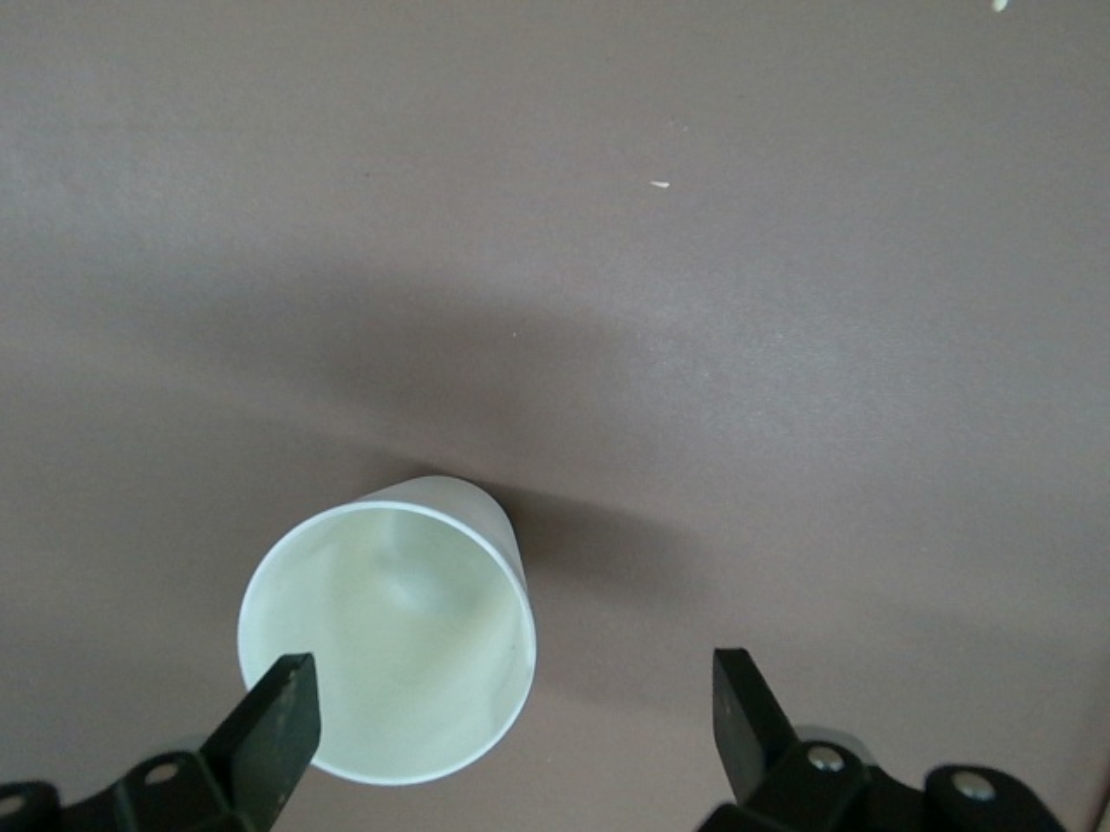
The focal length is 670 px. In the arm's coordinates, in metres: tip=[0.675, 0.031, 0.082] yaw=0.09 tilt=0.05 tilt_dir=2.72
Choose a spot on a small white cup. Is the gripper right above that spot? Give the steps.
Small white cup: at (399, 585)
Going straight down, the gripper lands at: (515, 661)
Error right in the picture ≈ -0.051 m
Error up in the picture ≈ -0.008 m (measured in the arm's xy plane; from this camera angle, the point appears above the landing spot)
Picture right, in the arm's axes = (cos(yaw), sin(yaw)) = (cos(0.09), sin(0.09)) = (0.996, 0.090)
Picture up, in the arm's axes = (-sin(yaw), cos(yaw)) = (-0.090, 0.996)
Move = error right × picture right + error up × picture up = -0.051 × (0.996, 0.090) + (-0.008) × (-0.090, 0.996) = (-0.050, -0.013) m
Target = tip + move = (0.675, 0.031) + (-0.050, -0.013) = (0.625, 0.018) m
Length of the move = √((-0.050)² + (-0.013)²) = 0.052 m
Lined up (within 0.02 m)? 0.052 ≥ 0.02, so no
